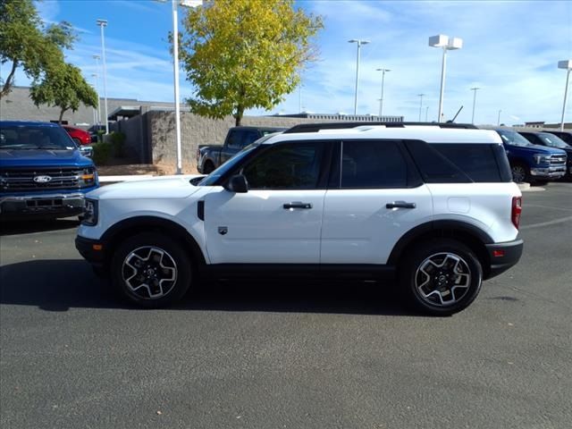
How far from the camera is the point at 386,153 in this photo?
465cm

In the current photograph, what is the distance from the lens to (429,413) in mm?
3023

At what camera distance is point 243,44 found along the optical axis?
48.9ft

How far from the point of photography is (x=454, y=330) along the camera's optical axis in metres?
4.36

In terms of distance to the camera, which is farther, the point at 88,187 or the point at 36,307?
the point at 88,187

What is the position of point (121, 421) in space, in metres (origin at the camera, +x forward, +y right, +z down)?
(2.92, -1.02, 1.28)

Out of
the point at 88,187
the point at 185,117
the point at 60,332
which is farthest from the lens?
the point at 185,117

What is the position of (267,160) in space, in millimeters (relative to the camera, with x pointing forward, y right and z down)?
(4680, -181, -535)

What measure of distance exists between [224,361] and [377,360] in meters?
1.20

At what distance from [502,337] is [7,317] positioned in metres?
4.61

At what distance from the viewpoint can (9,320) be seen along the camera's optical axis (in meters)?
4.46

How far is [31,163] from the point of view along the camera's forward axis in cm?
786

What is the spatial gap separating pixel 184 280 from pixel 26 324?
1.47 m

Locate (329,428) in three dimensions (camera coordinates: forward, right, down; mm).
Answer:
(2855, 262, 1292)

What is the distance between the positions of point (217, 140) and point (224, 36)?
25.1ft

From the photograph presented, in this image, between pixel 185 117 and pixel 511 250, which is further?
pixel 185 117

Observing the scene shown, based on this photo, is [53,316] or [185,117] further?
[185,117]

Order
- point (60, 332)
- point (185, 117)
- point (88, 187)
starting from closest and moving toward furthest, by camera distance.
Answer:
point (60, 332)
point (88, 187)
point (185, 117)

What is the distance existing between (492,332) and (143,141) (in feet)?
64.2

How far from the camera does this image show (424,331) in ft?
14.2

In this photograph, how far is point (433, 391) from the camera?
328 centimetres

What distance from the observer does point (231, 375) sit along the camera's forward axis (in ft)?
11.4

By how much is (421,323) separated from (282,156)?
209cm
